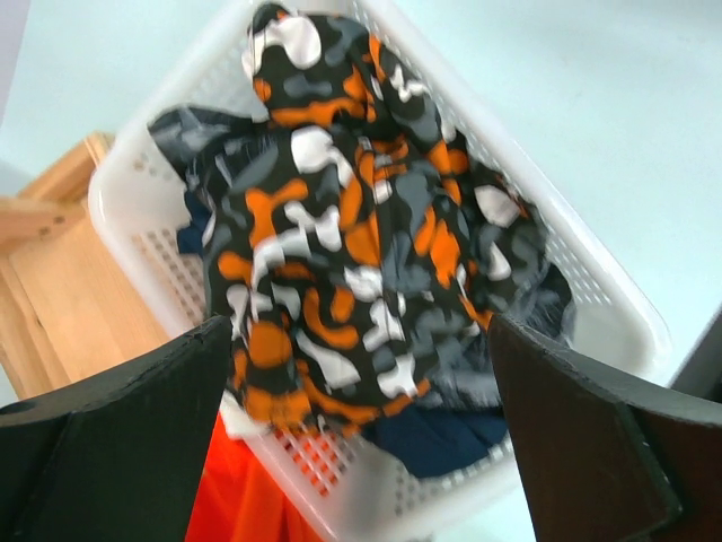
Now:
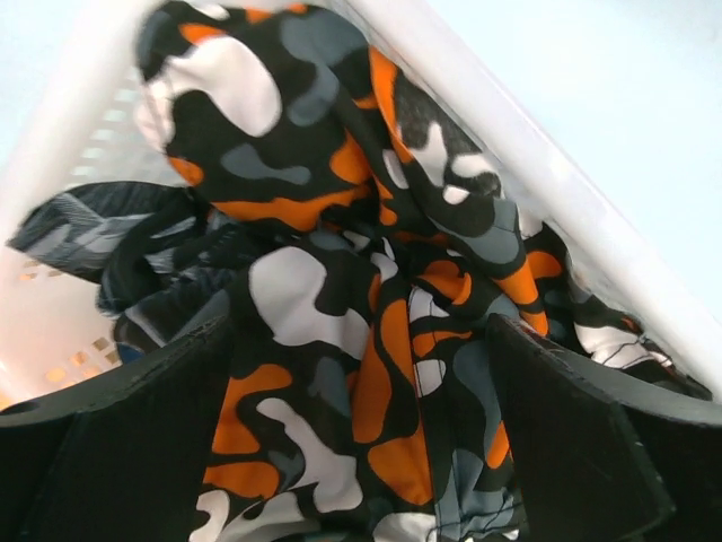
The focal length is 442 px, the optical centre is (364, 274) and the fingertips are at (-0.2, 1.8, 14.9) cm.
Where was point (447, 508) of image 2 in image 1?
[388, 267]
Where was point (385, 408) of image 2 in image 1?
[357, 208]
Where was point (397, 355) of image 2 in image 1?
[367, 179]
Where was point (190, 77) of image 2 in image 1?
[277, 35]
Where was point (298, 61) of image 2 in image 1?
[333, 31]
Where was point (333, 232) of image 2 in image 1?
[339, 127]
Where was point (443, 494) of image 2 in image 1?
[387, 257]
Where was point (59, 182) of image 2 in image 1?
[183, 96]
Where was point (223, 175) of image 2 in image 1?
[282, 92]
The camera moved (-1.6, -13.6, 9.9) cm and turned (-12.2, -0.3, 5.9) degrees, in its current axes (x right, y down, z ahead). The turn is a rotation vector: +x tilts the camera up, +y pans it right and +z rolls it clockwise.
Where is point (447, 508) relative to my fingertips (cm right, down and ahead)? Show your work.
Same point in image 1: (388, 267)
Lens distortion: small
Without the rotation = (388, 267) rotated by (12.2, 0.3, -5.9) degrees = (385, 169)
Disparity in y = 169 − 508 = -339 px
Pixels from centre = 169 − 274 = -105 px
Depth = (focal length × move down − pixels from centre × move ahead) ÷ disparity = (442 × (-13.6) − (-105) × 9.9) ÷ (-339) = (-6011.2 − (-1039.5)) ÷ (-339) = -4971.7 ÷ (-339) = 14.7 cm
Right of the camera = (x − centre x) × depth ÷ focal length = (447 − 364) × 14.7 ÷ 442 = 2.8 cm
Down from the camera = (y − centre y) × depth ÷ focal length = (508 − 274) × 14.7 ÷ 442 = 7.8 cm
Offset = (right, down, depth) − fingertips = (2.8, 7.8, 14.7) − (-0.2, 1.8, 14.9) = (3.0, 6.0, -0.2) cm
Would the fingertips close on that exact spot? no
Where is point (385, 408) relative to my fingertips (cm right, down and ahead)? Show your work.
Same point in image 1: (357, 208)
Lens distortion: small
Without the rotation = (357, 208) rotated by (12.2, 0.3, -5.9) degrees = (347, 108)
Disparity in y = 108 − 408 = -300 px
Pixels from centre = 108 − 274 = -166 px
Depth = (focal length × move down − pixels from centre × move ahead) ÷ disparity = (442 × (-13.6) − (-166) × 9.9) ÷ (-300) = (-6011.2 − (-1643.4)) ÷ (-300) = -4367.8 ÷ (-300) = 14.6 cm
Right of the camera = (x − centre x) × depth ÷ focal length = (385 − 364) × 14.6 ÷ 442 = 0.7 cm
Down from the camera = (y − centre y) × depth ÷ focal length = (408 − 274) × 14.6 ÷ 442 = 4.4 cm
Offset = (right, down, depth) − fingertips = (0.7, 4.4, 14.6) − (-0.2, 1.8, 14.9) = (0.9, 2.6, -0.3) cm
Would the fingertips close on that exact spot? maybe
